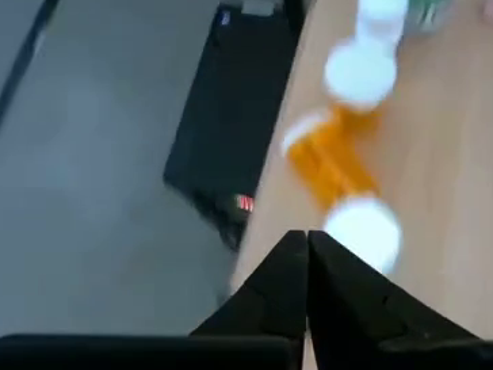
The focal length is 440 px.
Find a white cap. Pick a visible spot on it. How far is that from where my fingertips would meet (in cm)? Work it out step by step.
Where the fingertips would meet: pixel (307, 252), depth ≈ 11.0 cm
White cap: pixel (363, 227), depth ≈ 23.0 cm
Ahead = object depth − fingertip depth = 23.0 − 11.0 = 12.0 cm
Right of the fingertips ≈ 4.1 cm
Down from the fingertips ≈ 0.8 cm
Distance = √(ahead² + right² + down²) = √(12.0² + 4.1² + 0.8²) = 12.7 cm
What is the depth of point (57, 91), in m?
1.687
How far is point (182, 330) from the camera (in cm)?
132.3
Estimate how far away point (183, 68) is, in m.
1.647
